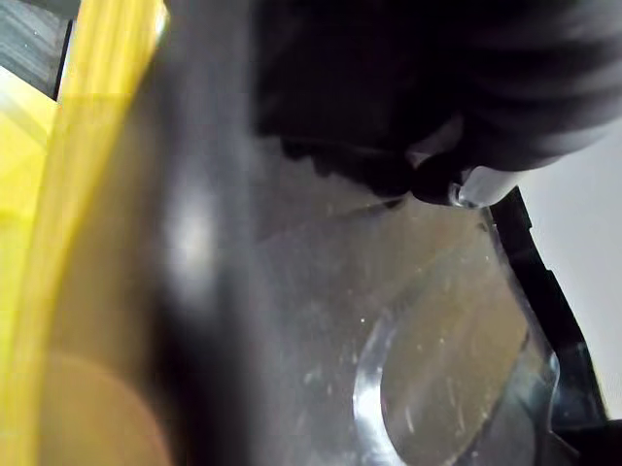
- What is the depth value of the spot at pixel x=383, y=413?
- approx. 3.6 in
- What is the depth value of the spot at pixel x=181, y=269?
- approx. 2.6 in
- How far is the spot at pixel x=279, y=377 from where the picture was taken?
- approx. 2.8 in
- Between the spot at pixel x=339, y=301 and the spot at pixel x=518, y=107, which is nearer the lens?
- the spot at pixel x=518, y=107
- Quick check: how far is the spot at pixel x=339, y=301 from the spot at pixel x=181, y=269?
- approx. 1.7 in
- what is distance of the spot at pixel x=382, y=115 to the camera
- approx. 2.7 in
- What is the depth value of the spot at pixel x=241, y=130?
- approx. 2.8 in
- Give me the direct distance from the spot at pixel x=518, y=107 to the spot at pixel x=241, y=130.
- approx. 2.2 in
